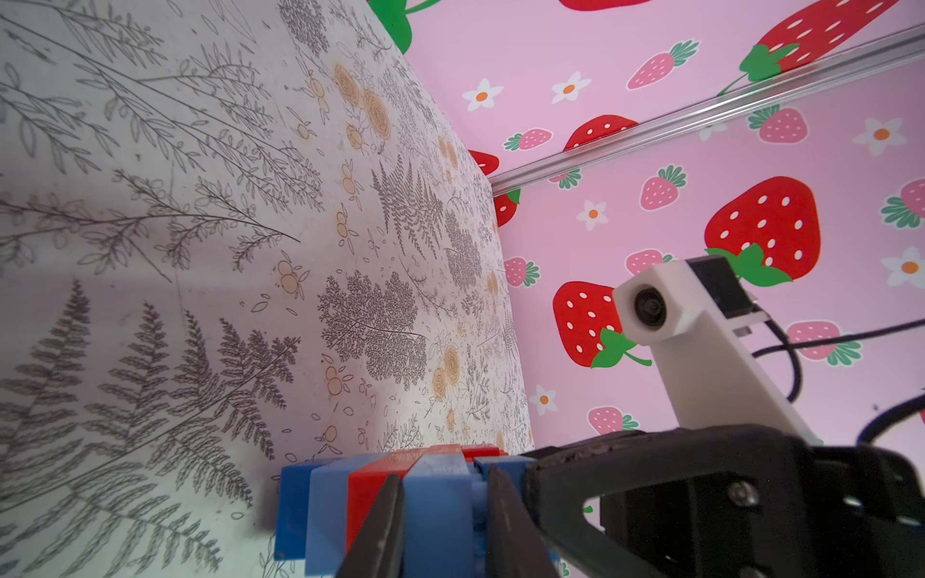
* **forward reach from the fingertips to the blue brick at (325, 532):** 0.6 centimetres.
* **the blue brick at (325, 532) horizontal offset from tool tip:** Left by 4.5 centimetres.
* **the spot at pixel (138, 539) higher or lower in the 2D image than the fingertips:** Lower.
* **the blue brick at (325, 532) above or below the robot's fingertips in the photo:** Below.
